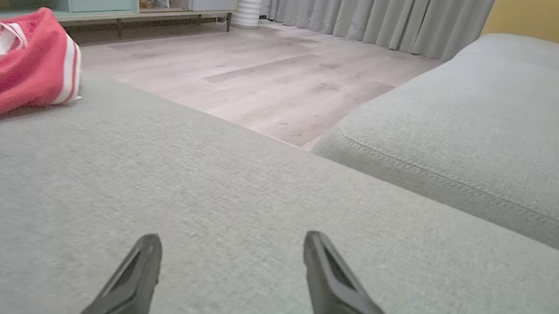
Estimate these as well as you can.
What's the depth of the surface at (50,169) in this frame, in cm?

21.4 cm

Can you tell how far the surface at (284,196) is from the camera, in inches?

9.5 in

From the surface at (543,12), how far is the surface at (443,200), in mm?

2392 mm

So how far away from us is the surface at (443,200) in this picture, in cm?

44.3 cm

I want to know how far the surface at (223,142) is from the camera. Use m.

0.305 m

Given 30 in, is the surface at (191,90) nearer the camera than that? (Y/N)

N

